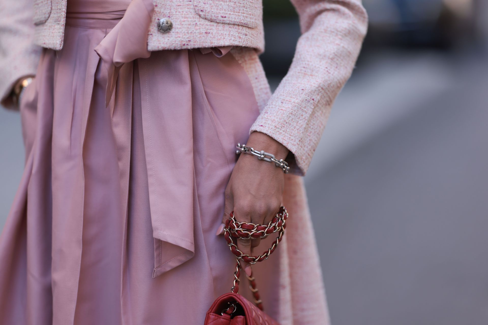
1. What distance separates the chunky chain bracelet @ (263,156) from the camera?
Around 816 millimeters.
2. What distance separates the red leather woven through chain from the camera?
Around 803 millimeters.
3. In the real world, how long is the chunky chain bracelet @ (263,156)?
around 69 millimeters
4. how far apart the chunky chain bracelet @ (263,156) and the red leather woven through chain @ (249,234)
Best guess: 96 millimeters.
